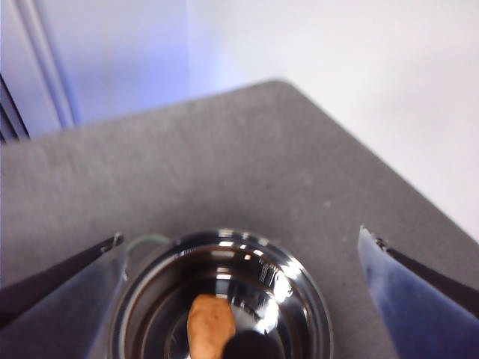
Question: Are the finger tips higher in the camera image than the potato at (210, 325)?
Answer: Yes.

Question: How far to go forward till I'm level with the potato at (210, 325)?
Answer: 18.4 cm.

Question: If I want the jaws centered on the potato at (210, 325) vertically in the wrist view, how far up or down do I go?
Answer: Down 22.5 cm.

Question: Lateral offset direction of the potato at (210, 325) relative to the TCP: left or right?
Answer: Left.

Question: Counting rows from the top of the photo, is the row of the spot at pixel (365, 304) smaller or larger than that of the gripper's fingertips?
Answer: Larger.

